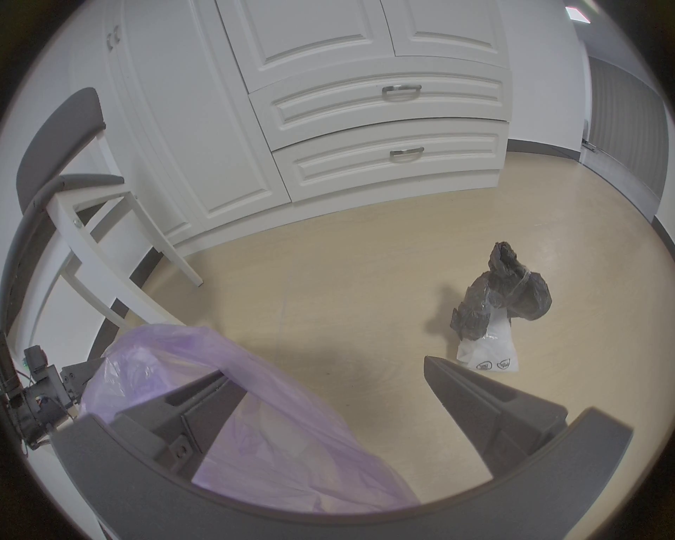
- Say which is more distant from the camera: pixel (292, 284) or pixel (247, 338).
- pixel (292, 284)
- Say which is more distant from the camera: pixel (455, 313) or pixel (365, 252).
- pixel (365, 252)
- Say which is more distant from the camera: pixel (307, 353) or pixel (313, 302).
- pixel (313, 302)
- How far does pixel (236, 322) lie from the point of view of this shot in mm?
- 405 mm
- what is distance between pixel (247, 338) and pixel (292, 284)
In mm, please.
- 168 mm
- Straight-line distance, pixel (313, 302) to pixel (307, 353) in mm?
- 113 mm
